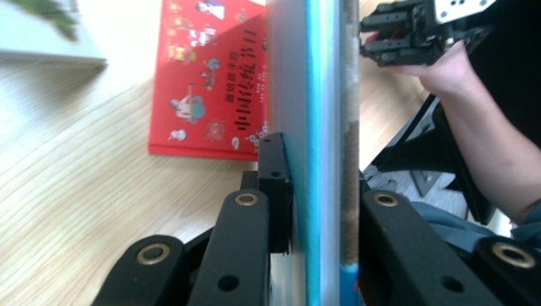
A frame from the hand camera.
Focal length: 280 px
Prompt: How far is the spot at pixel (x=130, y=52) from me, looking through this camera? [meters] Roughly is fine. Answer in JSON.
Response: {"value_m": 0.26}

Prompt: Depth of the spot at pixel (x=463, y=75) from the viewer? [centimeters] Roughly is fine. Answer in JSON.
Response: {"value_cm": 34}

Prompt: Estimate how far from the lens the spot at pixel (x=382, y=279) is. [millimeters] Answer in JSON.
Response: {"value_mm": 67}

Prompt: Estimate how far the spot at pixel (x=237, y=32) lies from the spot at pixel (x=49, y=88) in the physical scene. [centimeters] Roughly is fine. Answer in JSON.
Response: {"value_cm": 18}

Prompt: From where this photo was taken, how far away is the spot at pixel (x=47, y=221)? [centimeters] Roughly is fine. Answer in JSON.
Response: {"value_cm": 23}

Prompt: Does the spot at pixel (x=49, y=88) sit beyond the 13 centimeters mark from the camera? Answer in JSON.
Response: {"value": true}

